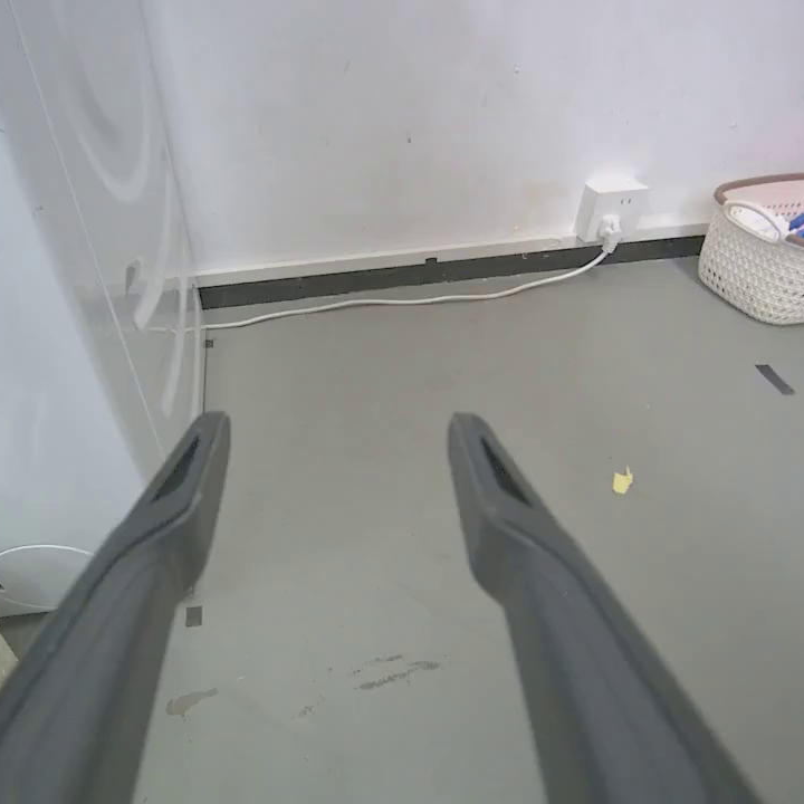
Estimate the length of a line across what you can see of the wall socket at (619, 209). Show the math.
Physical span ≈ 11.5 cm
Endpoints: (578, 209), (643, 209)
Span in pixels = 643 - 578 = 65 px
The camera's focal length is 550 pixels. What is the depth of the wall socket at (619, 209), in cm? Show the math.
Depth = focal length * physical span / span in pixels = 550 * 11.5 / 65 = 97.3 cm
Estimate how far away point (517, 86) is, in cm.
83.3
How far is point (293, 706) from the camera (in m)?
0.52
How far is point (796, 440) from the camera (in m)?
0.74
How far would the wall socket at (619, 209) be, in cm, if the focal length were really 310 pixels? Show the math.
Depth = focal length * physical span / span in pixels = 310 * 11.5 / 65 = 54.8 cm
